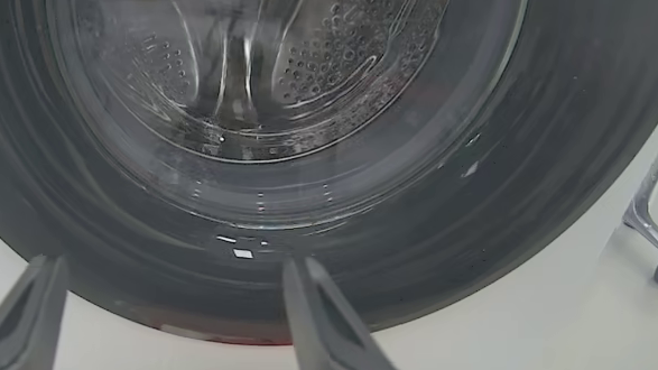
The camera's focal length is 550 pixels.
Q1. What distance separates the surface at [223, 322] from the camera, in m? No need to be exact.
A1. Looks like 0.38m.

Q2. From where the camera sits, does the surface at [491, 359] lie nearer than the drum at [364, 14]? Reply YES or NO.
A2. NO

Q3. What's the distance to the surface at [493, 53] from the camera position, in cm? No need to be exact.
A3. Looks like 38cm.

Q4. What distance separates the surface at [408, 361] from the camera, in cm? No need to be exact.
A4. I'd say 49cm.

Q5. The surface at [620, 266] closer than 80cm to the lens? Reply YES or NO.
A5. NO

